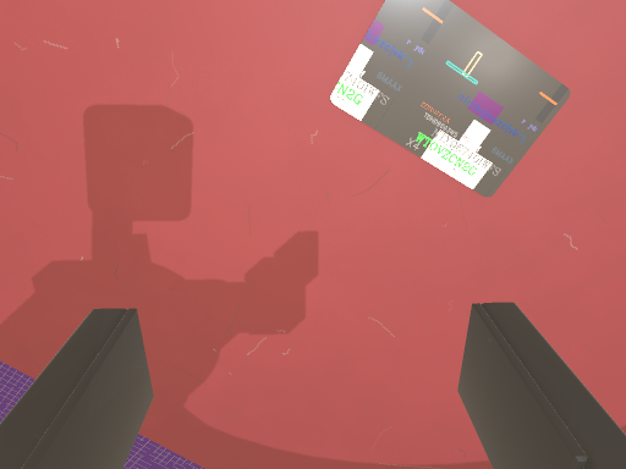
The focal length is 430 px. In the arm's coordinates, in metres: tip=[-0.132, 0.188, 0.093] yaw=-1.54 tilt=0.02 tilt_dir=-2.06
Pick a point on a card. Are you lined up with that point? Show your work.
Card: pixel (449, 90)
Going straight down, the gripper lands at: (298, 183)
Gap right in the image ~ 0.061 m
Gap up in the image ~ 0.038 m
Image right, in the arm's axes = (cos(yaw), sin(yaw)) = (cos(-1.54), sin(-1.54)) = (0.031, -1.000)
Image up, in the arm's axes = (-sin(yaw), cos(yaw)) = (1.000, 0.031)
Move = gap right * image right + gap up * image up = 0.061 * (0.031, -1.000) + 0.038 * (1.000, 0.031) = (0.040, -0.060) m
New position = tip + move = (-0.132, 0.188) + (0.040, -0.060) = (-0.092, 0.128) m
Length of the move = sqrt(0.040**2 + (-0.060)**2) = 0.072 m
Lined up (within 0.02 m)? 0.072 >= 0.02, so no
